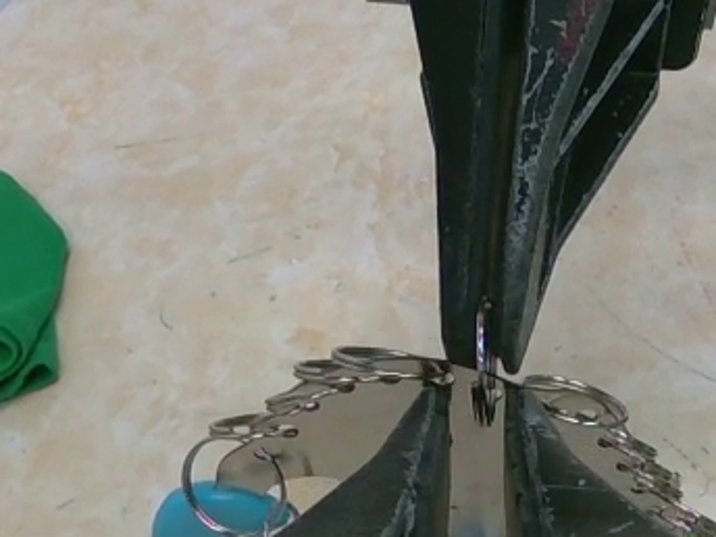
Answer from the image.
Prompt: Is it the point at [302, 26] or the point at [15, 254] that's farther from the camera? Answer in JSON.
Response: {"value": "point at [302, 26]"}

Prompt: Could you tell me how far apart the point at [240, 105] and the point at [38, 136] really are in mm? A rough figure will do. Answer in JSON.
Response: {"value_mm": 151}

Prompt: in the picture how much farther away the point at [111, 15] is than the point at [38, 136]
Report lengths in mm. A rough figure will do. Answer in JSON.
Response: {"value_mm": 110}

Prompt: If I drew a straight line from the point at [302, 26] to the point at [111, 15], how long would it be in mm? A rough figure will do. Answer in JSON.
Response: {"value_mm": 193}

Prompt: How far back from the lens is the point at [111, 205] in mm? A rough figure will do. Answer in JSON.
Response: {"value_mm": 519}

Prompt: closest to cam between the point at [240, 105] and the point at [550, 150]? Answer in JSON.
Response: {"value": "point at [550, 150]"}

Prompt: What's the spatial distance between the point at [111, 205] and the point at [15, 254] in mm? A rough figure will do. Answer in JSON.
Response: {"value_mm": 66}

